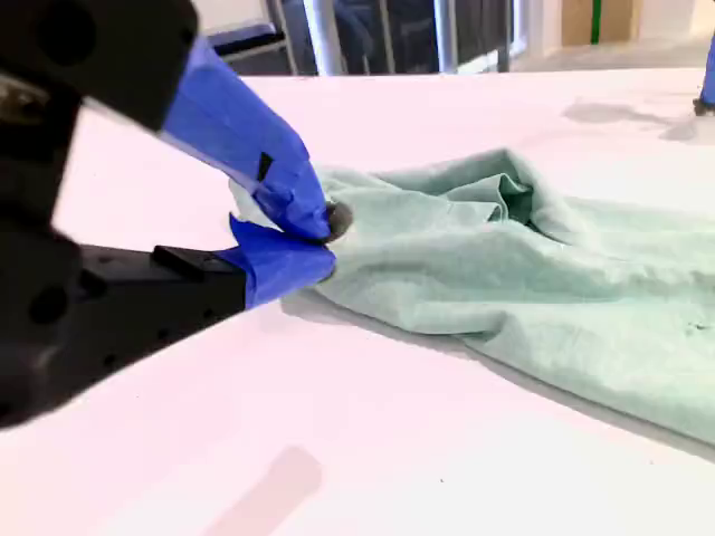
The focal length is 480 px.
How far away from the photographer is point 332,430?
154mm

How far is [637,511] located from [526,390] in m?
0.05

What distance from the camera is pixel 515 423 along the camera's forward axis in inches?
5.81

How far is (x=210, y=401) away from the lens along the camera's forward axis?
173mm

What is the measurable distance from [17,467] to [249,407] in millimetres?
71

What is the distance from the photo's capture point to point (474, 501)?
12.7 centimetres

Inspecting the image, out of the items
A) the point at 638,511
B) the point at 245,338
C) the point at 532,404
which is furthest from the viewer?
the point at 245,338

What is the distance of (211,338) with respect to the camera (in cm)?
20.9

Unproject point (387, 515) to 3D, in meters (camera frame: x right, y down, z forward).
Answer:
(0.001, 0.073, 0.126)

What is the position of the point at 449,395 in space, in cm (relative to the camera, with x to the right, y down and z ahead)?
(2.2, 5.1, 16.1)

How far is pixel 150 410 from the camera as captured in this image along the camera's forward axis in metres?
0.17

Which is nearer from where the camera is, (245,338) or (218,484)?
(218,484)

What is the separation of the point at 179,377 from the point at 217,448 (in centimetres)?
4.6

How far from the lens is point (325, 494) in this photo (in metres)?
0.13

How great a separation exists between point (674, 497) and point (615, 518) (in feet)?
0.06

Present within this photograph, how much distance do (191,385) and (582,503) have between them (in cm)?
13.6

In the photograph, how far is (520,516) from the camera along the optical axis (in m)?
0.12

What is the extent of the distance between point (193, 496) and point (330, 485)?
0.125 feet

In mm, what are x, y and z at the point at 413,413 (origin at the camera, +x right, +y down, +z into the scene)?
(10, 55, 156)

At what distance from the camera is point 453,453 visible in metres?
0.14

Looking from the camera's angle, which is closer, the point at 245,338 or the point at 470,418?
the point at 470,418

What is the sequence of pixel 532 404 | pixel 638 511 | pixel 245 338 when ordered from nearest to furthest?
1. pixel 638 511
2. pixel 532 404
3. pixel 245 338

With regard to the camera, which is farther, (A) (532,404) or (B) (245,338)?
(B) (245,338)
